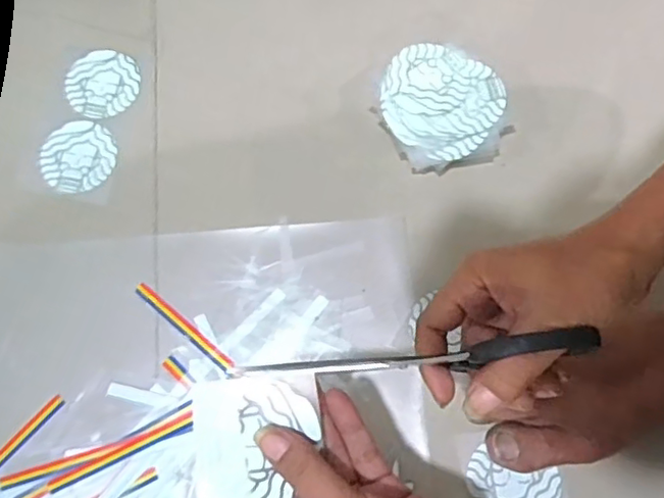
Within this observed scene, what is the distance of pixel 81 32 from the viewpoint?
23.08 inches

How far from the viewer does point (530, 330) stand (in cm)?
33.8

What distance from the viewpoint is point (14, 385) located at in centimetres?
50.9

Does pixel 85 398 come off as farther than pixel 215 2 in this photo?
No

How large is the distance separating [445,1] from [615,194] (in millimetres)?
234

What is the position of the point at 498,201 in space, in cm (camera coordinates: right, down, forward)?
(14.0, -4.0, 53.5)

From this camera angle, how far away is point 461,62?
0.533 metres

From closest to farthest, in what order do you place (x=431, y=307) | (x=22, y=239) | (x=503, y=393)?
(x=503, y=393) → (x=431, y=307) → (x=22, y=239)

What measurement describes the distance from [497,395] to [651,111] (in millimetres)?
344

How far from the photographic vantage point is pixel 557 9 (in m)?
0.587

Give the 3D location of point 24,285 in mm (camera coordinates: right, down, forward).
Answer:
(-254, 30, 525)

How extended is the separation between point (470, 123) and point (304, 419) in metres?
0.285

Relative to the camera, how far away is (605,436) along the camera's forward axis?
0.438 metres

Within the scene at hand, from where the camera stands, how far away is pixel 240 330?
1.679 ft

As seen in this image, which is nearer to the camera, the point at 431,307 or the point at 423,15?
the point at 431,307

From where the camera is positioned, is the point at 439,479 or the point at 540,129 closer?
the point at 439,479

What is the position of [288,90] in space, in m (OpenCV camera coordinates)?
(-0.039, -0.141, 0.564)

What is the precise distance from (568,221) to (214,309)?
301 millimetres

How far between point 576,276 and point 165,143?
0.368 metres

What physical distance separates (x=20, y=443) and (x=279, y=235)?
0.855ft

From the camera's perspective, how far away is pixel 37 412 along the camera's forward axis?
503 millimetres

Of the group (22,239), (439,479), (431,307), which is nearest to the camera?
(431,307)

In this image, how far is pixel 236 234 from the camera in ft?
1.744
